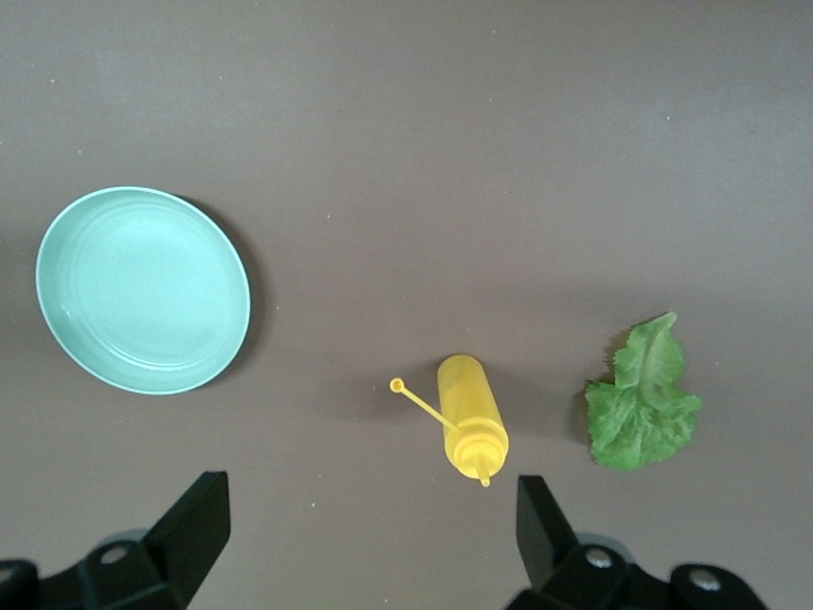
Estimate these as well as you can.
Input: how far is the hand from the yellow squeeze bottle at [475, 435] at the finger tips
I need it in centimeters. Format: JSON
Output: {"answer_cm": 20.1}
Input: How should I move, left or right, to get my gripper in line with the leaf at [642, 418]? Format: JSON
Output: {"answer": "right"}
Input: Give the lateral move that would center the gripper on the mint-green plate at [142, 285]. I need it in centimeters. Format: JSON Positive means right.
Output: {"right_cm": -24.5}
Input: What forward distance along the tool axis separates the fingertips from the mint-green plate at [142, 285] (centimeters)? Format: JSON
Output: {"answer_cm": 32.0}
Input: How much farther forward along the approach axis is the leaf at [642, 418] than the fingertips (centimeters)? Format: JSON
Output: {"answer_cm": 32.5}
